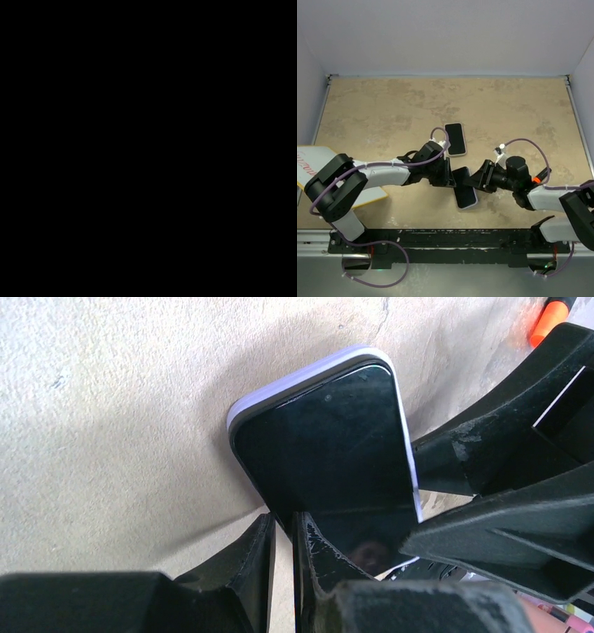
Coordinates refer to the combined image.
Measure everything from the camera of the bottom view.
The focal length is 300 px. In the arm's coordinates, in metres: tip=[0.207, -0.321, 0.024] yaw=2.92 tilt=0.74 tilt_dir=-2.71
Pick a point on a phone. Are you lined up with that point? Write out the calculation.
Phone: at (329, 451)
Going straight down, the gripper lands at: (285, 518)
Gap right in the image ≈ 0.015 m
Gap up in the image ≈ 0.035 m
Image right, in the arm's axes = (cos(yaw), sin(yaw)) = (cos(2.92), sin(2.92)) = (-0.976, 0.220)
Image up, in the arm's axes = (-sin(yaw), cos(yaw)) = (-0.220, -0.976)
Move = gap right × image right + gap up × image up = 0.015 × (-0.976, 0.220) + 0.035 × (-0.220, -0.976) = (-0.022, -0.031) m
Goal = tip + move = (0.207, -0.321) + (-0.022, -0.031) = (0.185, -0.352) m
Length of the move = √((-0.022)² + (-0.031)²) = 0.038 m
Lined up (within 0.02 m)? 0.038 ≥ 0.02, so no
